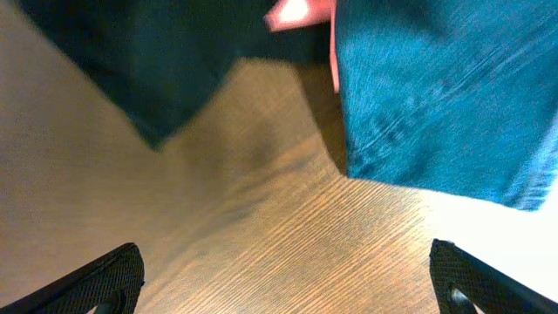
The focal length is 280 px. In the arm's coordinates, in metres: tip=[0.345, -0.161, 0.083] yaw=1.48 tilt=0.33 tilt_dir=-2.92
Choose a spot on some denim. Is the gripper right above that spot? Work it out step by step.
Denim: pixel (448, 62)
Spot straight below the gripper: (291, 193)
Gap right in the image ≈ 0.084 m
Gap up in the image ≈ 0.079 m
Image right, in the arm's axes = (cos(yaw), sin(yaw)) = (cos(1.48), sin(1.48)) = (0.091, 0.996)
Image up, in the arm's axes = (-sin(yaw), cos(yaw)) = (-0.996, 0.091)
Move = gap right × image right + gap up × image up = 0.084 × (0.091, 0.996) + 0.079 × (-0.996, 0.091) = (-0.071, 0.091) m
New position = tip + move = (0.345, -0.161) + (-0.071, 0.091) = (0.274, -0.070) m
Distance to move = √((-0.071)² + 0.091²) = 0.115 m
Lined up (within 0.02 m)? 0.115 ≥ 0.02, so no
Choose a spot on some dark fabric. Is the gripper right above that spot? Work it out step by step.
Dark fabric: pixel (155, 49)
Spot straight below the gripper: (291, 193)
Gap right in the image ≈ -0.087 m
Gap up in the image ≈ 0.092 m
Image right, in the arm's axes = (cos(yaw), sin(yaw)) = (cos(1.48), sin(1.48)) = (0.091, 0.996)
Image up, in the arm's axes = (-sin(yaw), cos(yaw)) = (-0.996, 0.091)
Move = gap right × image right + gap up × image up = -0.087 × (0.091, 0.996) + 0.092 × (-0.996, 0.091) = (-0.100, -0.078) m
New position = tip + move = (0.345, -0.161) + (-0.100, -0.078) = (0.245, -0.239) m
Distance to move = √((-0.100)² + (-0.078)²) = 0.127 m
Lined up (within 0.02 m)? 0.127 ≥ 0.02, so no
